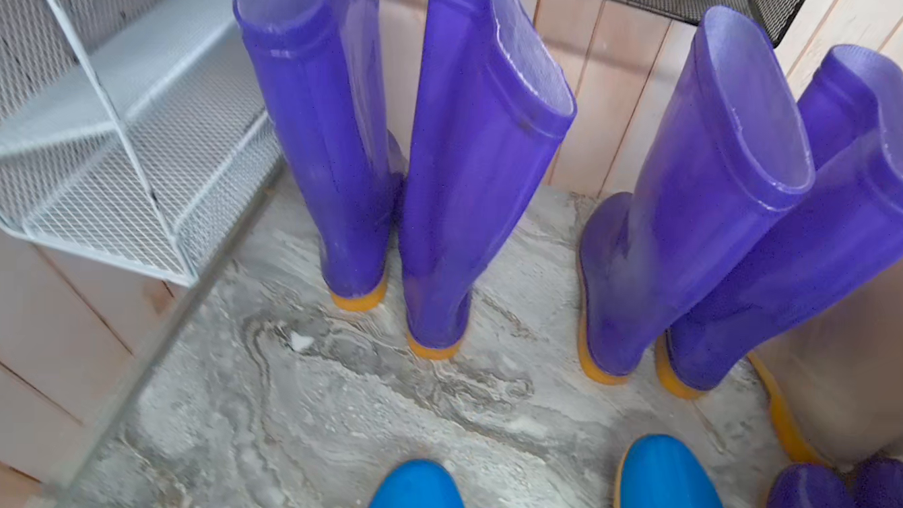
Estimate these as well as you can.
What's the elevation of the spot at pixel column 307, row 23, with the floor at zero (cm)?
26.5 centimetres

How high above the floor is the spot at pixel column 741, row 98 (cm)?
26.9 centimetres

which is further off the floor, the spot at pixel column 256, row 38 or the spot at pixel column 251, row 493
The spot at pixel column 256, row 38

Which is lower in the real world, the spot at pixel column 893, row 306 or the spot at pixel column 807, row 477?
The spot at pixel column 807, row 477

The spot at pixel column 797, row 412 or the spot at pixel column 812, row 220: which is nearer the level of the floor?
The spot at pixel column 797, row 412

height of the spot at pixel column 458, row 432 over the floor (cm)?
0.0 centimetres

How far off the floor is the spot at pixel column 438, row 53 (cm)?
22.7 centimetres

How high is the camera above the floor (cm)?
38.5 centimetres

